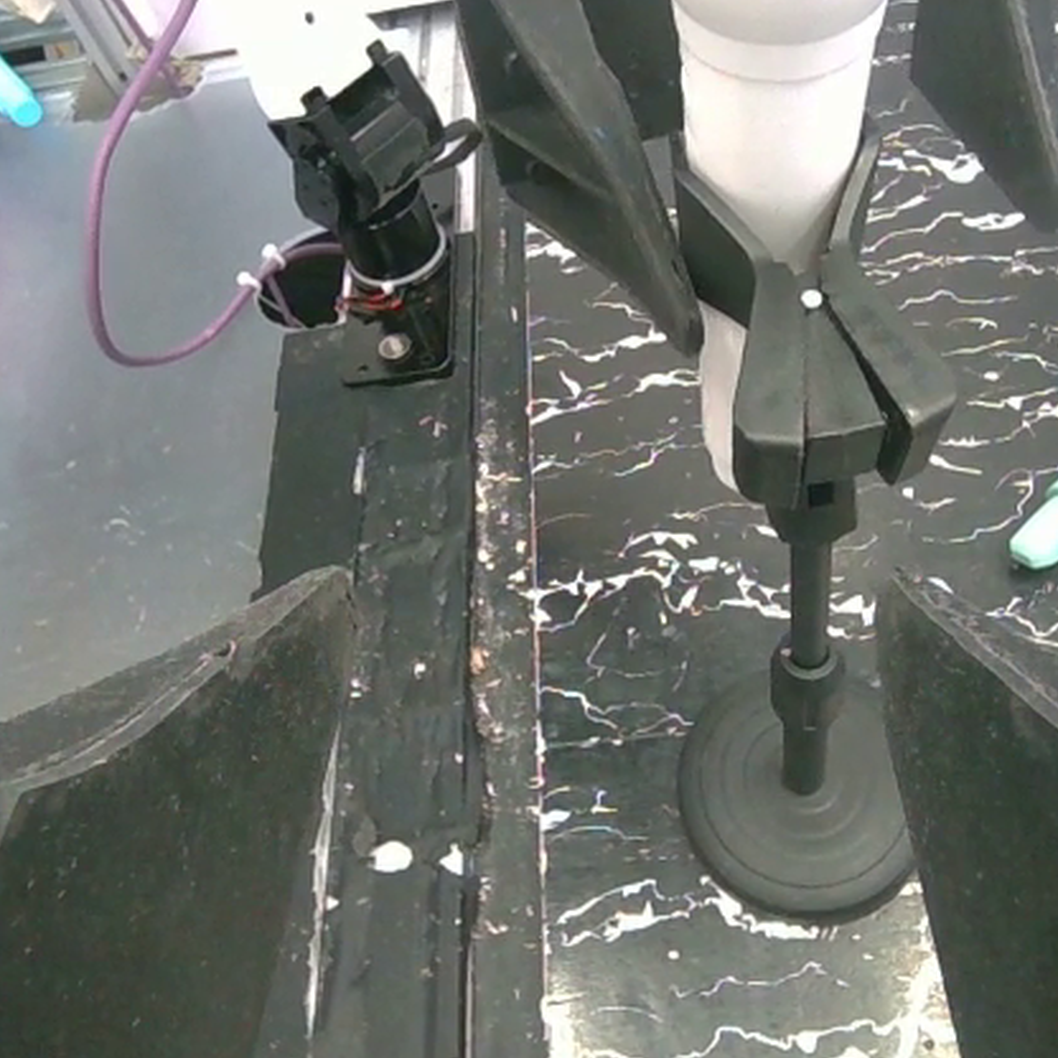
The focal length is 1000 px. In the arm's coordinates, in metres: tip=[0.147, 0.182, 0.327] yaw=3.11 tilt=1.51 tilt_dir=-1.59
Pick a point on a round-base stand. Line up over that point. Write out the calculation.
Round-base stand: at (825, 858)
Where the gripper would land: (716, 977)
Gap right in the picture ≈ 0.048 m
Gap up in the picture ≈ 0.044 m
Picture right, in the arm's axes = (cos(yaw), sin(yaw)) = (cos(3.11), sin(3.11)) = (-1.000, 0.032)
Picture up, in the arm's axes = (-sin(yaw), cos(yaw)) = (-0.032, -1.000)
Move = gap right * picture right + gap up * picture up = 0.048 * (-1.000, 0.032) + 0.044 * (-0.032, -1.000) = (-0.049, -0.042) m
Goal = tip + move = (0.147, 0.182) + (-0.049, -0.042) = (0.098, 0.140) m
Distance to move = sqrt((-0.049)^2 + (-0.042)^2) = 0.065 m
Lined up already (within 0.02 m)? 0.065 >= 0.02, so no
